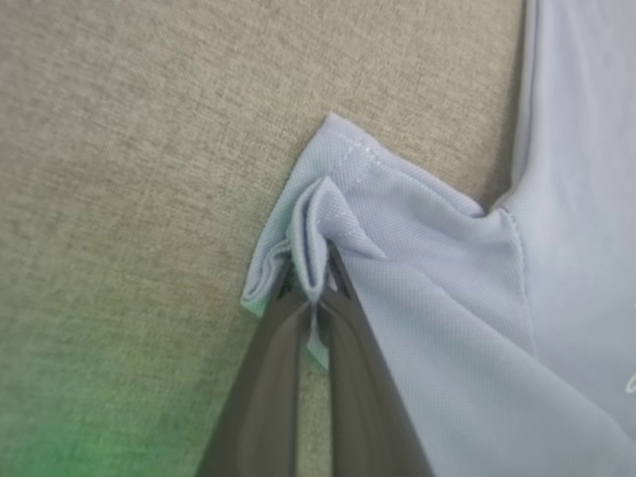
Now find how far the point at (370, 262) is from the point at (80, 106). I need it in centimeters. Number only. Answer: 8.7
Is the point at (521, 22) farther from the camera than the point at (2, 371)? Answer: Yes
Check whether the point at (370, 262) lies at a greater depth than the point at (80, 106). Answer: Yes
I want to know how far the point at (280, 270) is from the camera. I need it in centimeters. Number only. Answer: 8.7
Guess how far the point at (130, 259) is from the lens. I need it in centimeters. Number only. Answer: 7.3
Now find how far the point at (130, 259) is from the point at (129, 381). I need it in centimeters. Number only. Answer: 2.9
